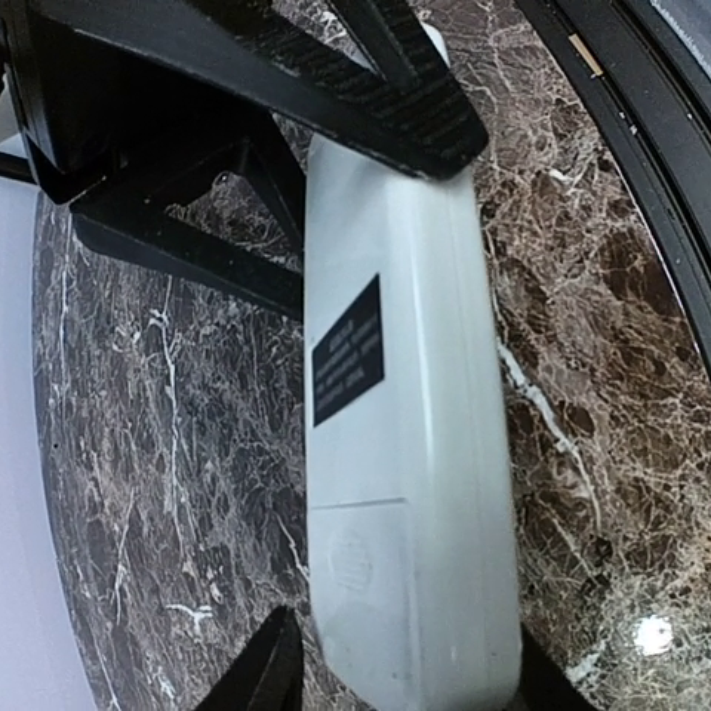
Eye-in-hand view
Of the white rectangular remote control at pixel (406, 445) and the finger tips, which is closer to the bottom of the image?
the finger tips
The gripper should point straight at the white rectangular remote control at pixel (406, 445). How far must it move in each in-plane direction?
0.1 centimetres to the right and 5.0 centimetres up
